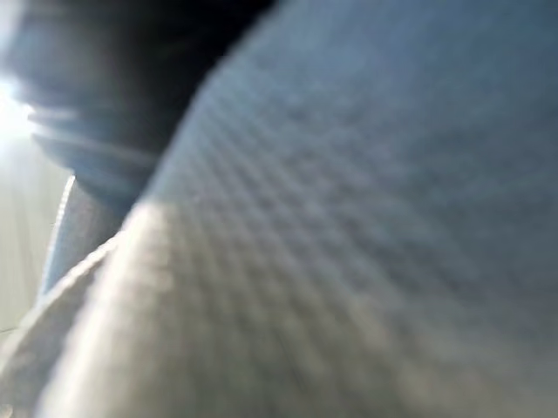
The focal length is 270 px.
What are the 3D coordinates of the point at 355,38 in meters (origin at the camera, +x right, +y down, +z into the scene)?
(0.019, -0.040, 0.060)

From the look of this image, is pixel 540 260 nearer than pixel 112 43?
Yes

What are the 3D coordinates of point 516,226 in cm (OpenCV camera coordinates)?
(3.2, 0.1, 3.5)

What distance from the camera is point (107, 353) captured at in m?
0.034

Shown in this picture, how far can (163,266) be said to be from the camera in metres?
0.040

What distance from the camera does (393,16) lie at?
2.42 inches

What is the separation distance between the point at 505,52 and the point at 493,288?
1.55 inches

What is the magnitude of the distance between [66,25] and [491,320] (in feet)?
0.330

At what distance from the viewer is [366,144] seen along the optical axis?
52mm

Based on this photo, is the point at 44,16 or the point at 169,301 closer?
the point at 169,301

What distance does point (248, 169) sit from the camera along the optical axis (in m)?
0.044

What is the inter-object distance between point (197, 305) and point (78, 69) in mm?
70

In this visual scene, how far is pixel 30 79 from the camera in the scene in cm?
7.2

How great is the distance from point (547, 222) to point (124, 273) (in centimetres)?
6.3

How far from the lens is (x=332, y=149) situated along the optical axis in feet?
0.133

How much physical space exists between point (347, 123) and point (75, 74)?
6.9 centimetres

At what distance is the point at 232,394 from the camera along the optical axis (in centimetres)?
4.3

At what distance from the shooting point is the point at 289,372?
0.044m

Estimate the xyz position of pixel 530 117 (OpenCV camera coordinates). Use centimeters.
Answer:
(4.0, -1.6, 4.1)

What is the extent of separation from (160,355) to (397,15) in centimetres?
8.0
